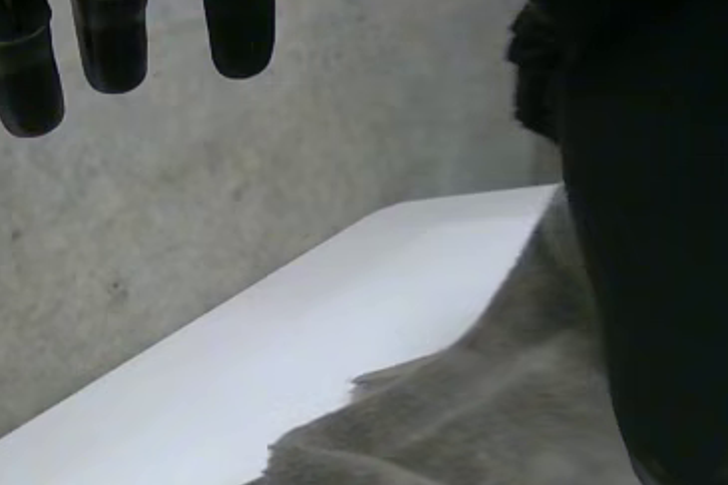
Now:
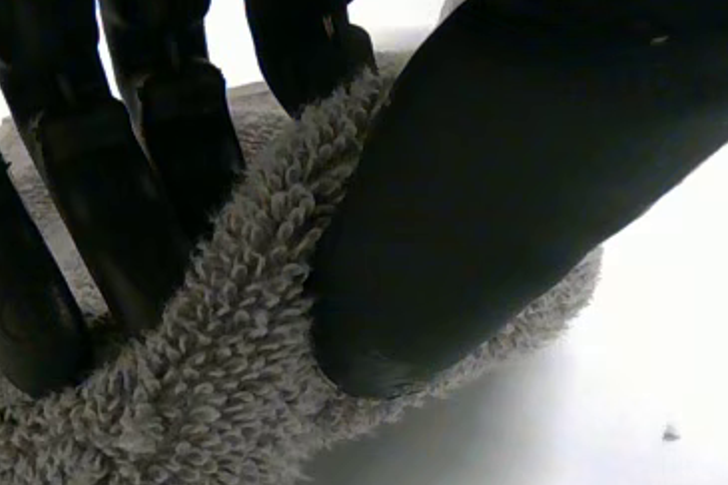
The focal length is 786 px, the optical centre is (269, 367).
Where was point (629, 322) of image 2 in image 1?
out of view
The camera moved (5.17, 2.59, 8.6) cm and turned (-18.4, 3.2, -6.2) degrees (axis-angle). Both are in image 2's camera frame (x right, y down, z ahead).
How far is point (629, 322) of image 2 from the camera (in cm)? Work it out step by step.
In image 1: out of view, so can't triangulate
Depth ≈ 26.2 cm
